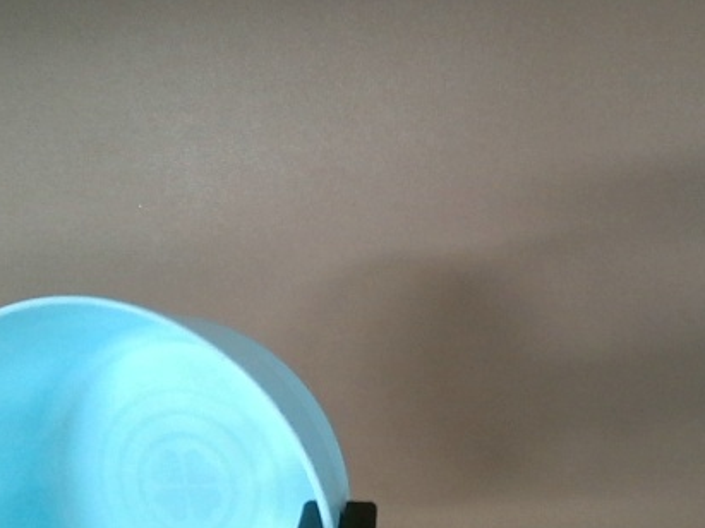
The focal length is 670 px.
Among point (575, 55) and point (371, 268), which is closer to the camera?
point (575, 55)

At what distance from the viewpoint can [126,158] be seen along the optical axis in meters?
0.328

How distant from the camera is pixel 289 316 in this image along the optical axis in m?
0.320

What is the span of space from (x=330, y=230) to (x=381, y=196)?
1.14 inches

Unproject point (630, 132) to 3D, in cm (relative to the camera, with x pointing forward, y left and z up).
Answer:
(27.5, -11.7, 5.5)

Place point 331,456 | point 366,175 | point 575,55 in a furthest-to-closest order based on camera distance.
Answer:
1. point 366,175
2. point 575,55
3. point 331,456

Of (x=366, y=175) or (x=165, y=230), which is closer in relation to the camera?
(x=366, y=175)

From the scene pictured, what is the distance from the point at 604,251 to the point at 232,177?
172 millimetres

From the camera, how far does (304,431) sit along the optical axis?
0.144 metres

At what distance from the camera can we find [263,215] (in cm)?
31.6

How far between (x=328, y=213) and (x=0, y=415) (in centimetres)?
16.8

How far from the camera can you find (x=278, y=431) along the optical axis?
0.181 m

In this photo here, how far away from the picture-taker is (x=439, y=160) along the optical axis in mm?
294

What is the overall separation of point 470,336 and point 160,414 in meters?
0.158

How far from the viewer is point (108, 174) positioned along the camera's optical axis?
331 mm

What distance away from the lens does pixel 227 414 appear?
0.184m

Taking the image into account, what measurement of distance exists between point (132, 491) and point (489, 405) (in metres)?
0.171

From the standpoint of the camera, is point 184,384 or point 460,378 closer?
point 184,384

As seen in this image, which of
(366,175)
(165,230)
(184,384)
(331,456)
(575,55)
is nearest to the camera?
(331,456)

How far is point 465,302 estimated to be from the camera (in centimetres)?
30.0

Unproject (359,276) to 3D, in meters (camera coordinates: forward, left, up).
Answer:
(0.310, -0.004, -0.006)

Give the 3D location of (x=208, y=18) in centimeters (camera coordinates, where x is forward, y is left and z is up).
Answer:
(30.9, 6.5, 11.1)

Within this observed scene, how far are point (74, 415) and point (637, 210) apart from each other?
0.229 meters
